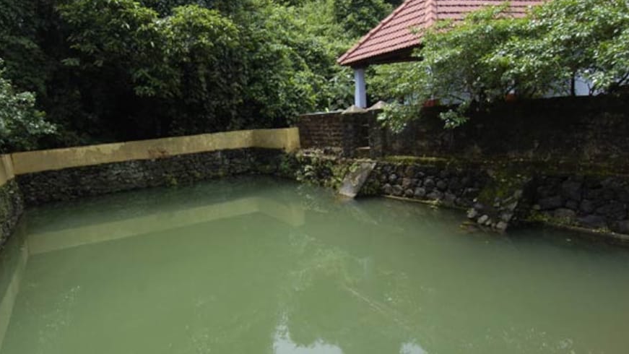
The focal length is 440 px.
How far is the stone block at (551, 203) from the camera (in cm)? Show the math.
Endpoints: (536, 203), (563, 201)
True size ≈ 29.2 cm
Size in the image = sqrt((563 - 536)^2 + (203 - 201)^2) = 27 px
Distance = focal length * true size / size in the image = 440 * 29.2 / 27 = 475.9 cm
